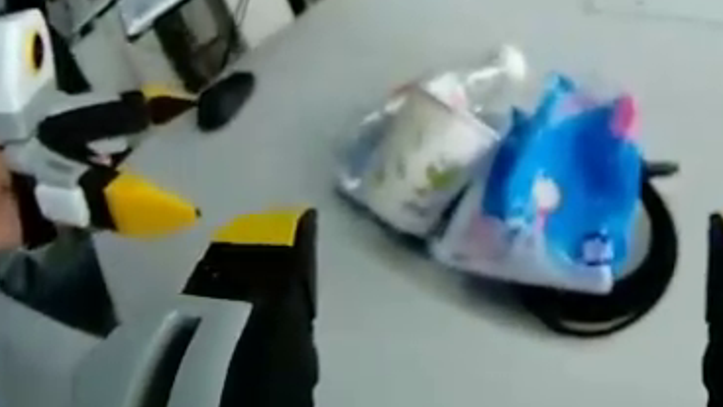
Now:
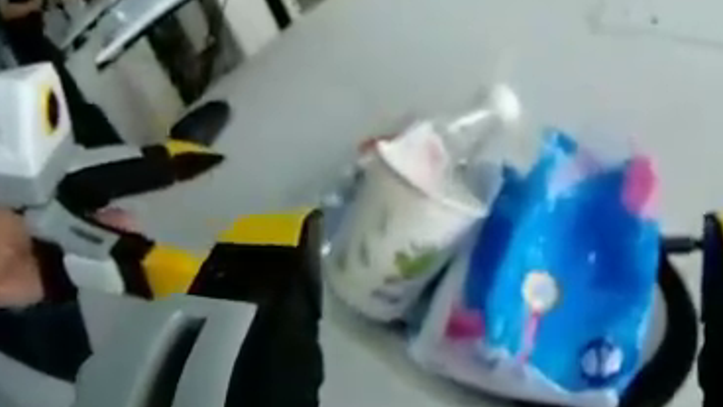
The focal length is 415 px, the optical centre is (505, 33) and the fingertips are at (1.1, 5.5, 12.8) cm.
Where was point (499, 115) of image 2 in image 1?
[508, 72]
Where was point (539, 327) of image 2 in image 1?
[546, 222]
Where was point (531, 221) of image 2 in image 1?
[536, 144]
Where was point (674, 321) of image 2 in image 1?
[658, 236]
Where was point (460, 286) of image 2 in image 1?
[478, 199]
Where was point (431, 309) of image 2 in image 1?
[452, 221]
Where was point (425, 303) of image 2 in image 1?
[446, 219]
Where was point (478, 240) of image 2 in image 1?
[494, 160]
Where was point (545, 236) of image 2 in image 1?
[548, 155]
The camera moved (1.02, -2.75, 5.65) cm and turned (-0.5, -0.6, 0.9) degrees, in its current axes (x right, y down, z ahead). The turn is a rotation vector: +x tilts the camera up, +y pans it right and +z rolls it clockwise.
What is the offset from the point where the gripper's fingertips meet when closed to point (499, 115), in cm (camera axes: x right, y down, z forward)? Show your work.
Match in image 1: (508, 72)
Lens distortion: small
Corrected for the turn = (508, 72) rotated by (0.5, 0.6, -0.9) degrees = (513, 68)
Shift in y = 68 - 115 = -47 px
Pixels from centre = 68 - 33 = 35 px
Depth = (focal length × move down - pixels from centre × move ahead) / shift = (415 × (-2.75) - 35 × 5.65) / (-47) = (-1141.25 - 197.75) / (-47) = -1339 / (-47) = 28.5 cm
Right of the camera = (x - centre x) × depth / focal length = (499 - 505) × 28.5 / 415 = -0.4 cm
Down from the camera = (y - centre y) × depth / focal length = (115 - 33) × 28.5 / 415 = 5.6 cm
From the fingertips = (right, down, depth) - fingertips = (-0.4, 5.6, 28.5) - (1.1, 5.5, 12.8) = (-1.5, 0.1, 15.7) cm
Would closing now pinch that exact spot? no
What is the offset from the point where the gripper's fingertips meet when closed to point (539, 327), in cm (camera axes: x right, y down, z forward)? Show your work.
Match in image 1: (546, 222)
Lens distortion: too large to triangulate
Estimated depth ≈ 14.4 cm
Right of the camera ≈ 1.4 cm
Down from the camera ≈ 12.5 cm
From the fingertips = (right, down, depth) - fingertips = (1.4, 12.5, 14.4) - (1.1, 5.5, 12.8) = (0.3, 7.0, 1.6) cm
Would closing now pinch that exact spot? no
